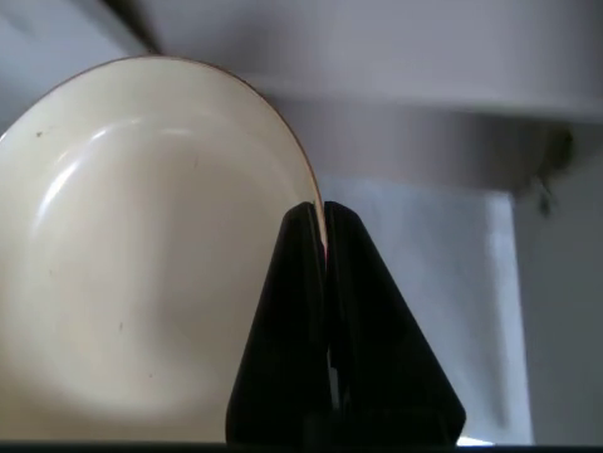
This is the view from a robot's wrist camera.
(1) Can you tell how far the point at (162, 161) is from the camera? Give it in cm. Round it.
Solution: approx. 16 centimetres
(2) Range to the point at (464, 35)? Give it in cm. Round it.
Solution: approx. 34 centimetres
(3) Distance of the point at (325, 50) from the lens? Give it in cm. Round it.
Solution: approx. 36 centimetres
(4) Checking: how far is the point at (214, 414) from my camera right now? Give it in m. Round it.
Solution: approx. 0.14 metres
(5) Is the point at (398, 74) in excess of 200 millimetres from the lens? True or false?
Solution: true
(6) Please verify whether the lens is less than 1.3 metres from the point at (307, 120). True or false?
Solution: true
